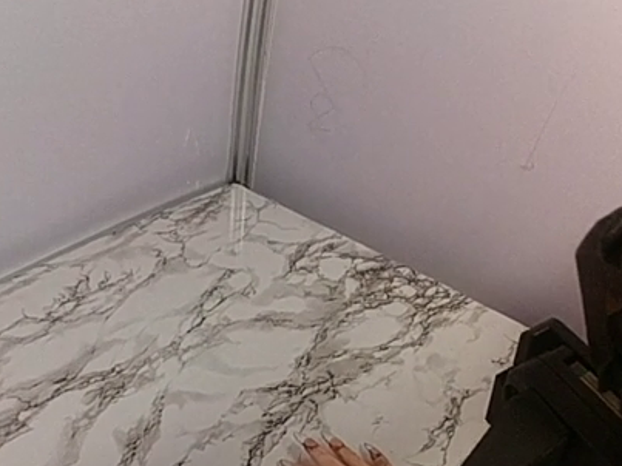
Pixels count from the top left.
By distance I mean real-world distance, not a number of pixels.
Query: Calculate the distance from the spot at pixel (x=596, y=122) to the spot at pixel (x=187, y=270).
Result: 51.5 cm
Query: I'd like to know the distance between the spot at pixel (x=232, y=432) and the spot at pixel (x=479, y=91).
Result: 48.0 cm
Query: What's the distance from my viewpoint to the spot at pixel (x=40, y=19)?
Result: 51.3 cm
